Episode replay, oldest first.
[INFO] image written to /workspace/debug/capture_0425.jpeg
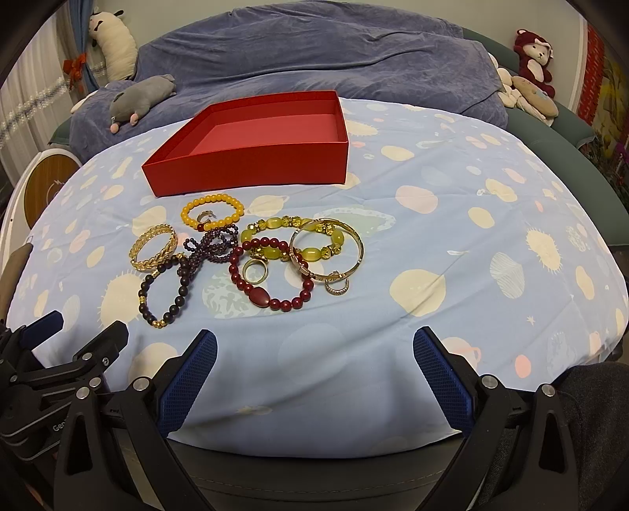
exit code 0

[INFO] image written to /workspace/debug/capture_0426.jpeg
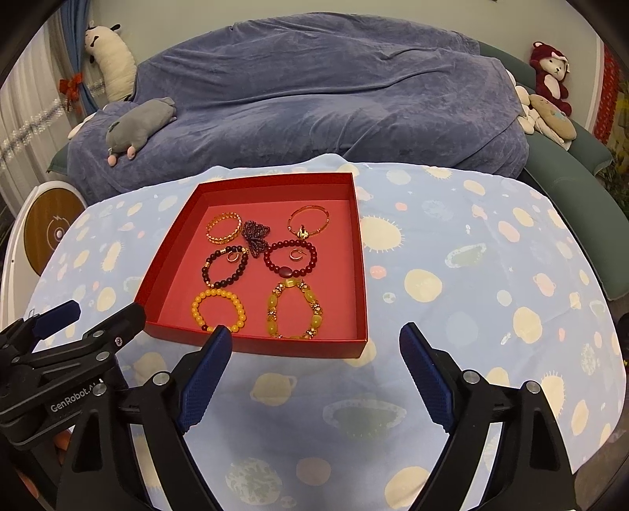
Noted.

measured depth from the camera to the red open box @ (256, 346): 201 mm
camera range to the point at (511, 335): 206 mm
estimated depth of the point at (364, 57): 847 mm
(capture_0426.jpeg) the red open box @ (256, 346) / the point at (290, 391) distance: 53 mm
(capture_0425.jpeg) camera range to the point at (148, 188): 275 mm
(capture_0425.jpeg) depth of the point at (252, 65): 938 mm
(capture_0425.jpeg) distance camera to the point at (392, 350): 143 mm
